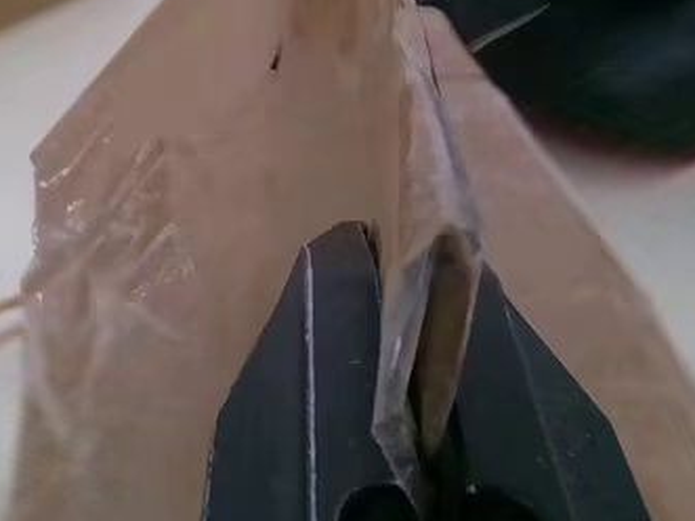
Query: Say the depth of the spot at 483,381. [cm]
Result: 6.8 cm
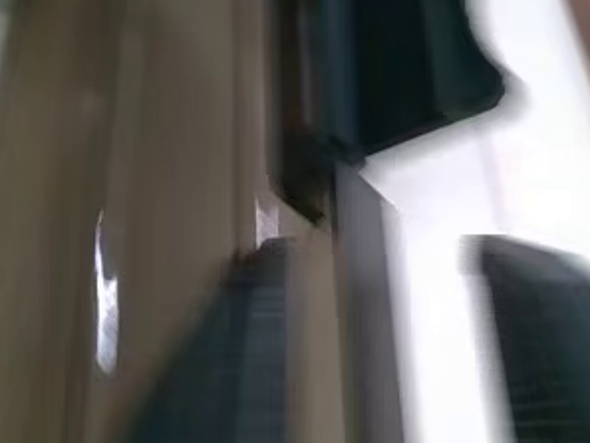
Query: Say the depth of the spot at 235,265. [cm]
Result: 10.2 cm
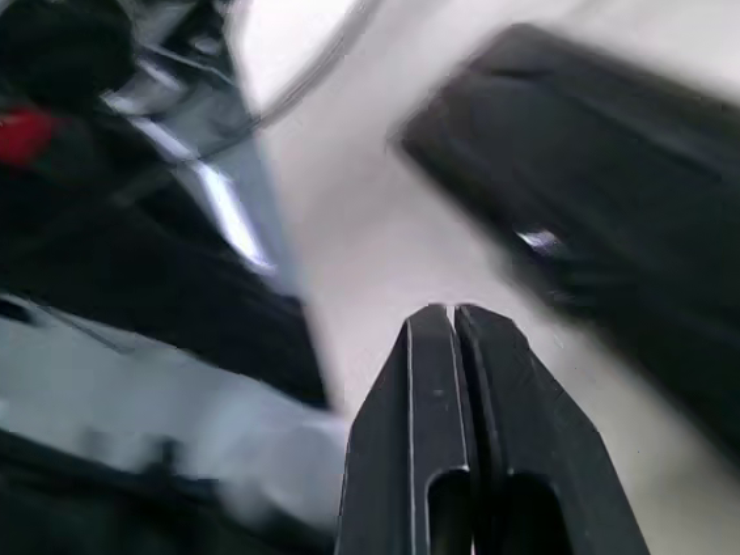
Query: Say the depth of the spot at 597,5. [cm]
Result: 21.3 cm
